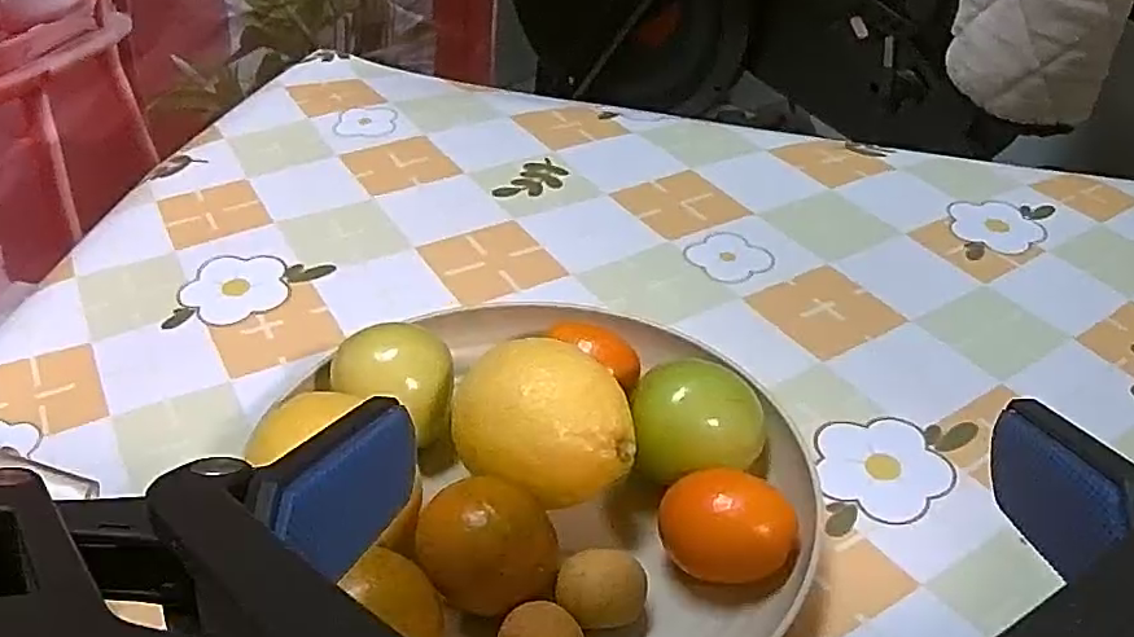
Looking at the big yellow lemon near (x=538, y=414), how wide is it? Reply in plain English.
6.1cm or so.
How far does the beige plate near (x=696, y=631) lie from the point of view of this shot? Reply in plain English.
The depth is 28.2cm.
